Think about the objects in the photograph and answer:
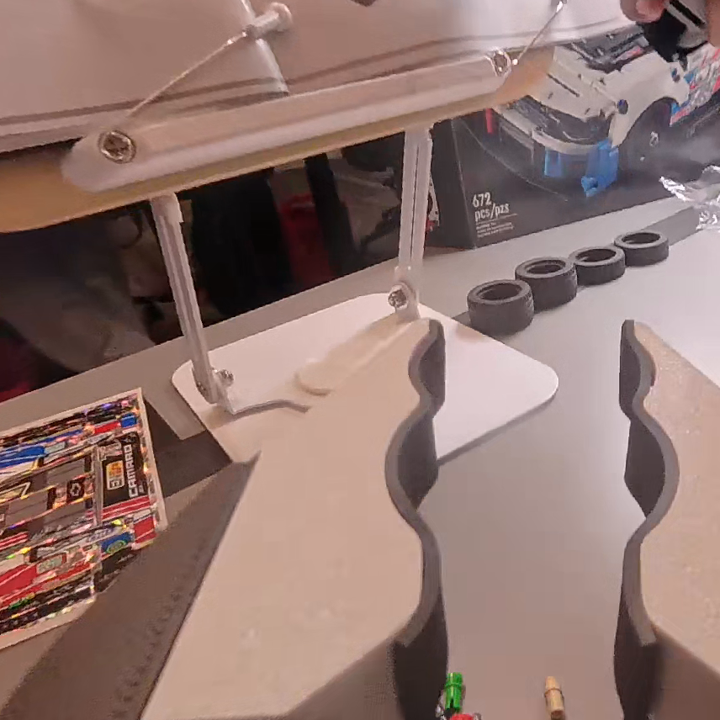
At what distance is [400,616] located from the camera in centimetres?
7.2

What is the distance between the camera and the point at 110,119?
0.270 m

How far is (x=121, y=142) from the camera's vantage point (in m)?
0.276

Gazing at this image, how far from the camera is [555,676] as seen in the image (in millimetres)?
209

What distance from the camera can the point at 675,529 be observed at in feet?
0.246

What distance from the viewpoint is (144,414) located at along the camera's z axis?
454 mm

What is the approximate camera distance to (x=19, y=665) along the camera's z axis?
0.949ft

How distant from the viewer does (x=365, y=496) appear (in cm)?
9.0

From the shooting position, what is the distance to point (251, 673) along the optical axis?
7.0 cm
